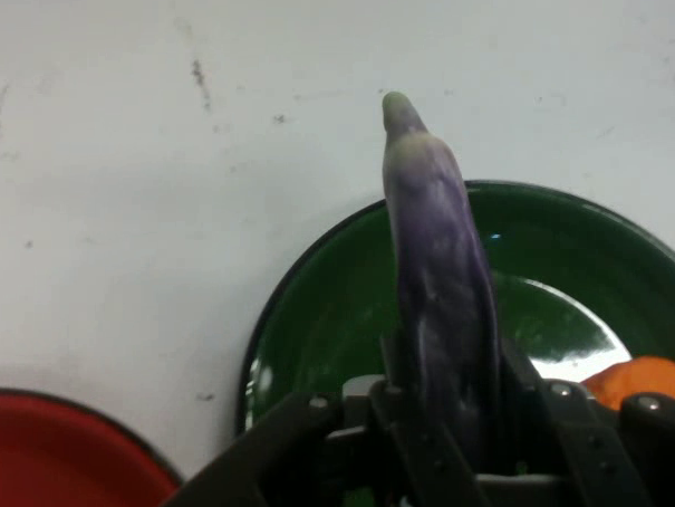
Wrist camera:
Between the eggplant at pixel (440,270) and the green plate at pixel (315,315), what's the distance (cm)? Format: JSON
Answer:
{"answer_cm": 16.1}
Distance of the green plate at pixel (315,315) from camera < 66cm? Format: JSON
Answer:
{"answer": true}
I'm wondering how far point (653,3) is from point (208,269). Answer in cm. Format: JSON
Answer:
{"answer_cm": 30.9}
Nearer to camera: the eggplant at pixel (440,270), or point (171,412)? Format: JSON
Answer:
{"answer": "eggplant at pixel (440,270)"}
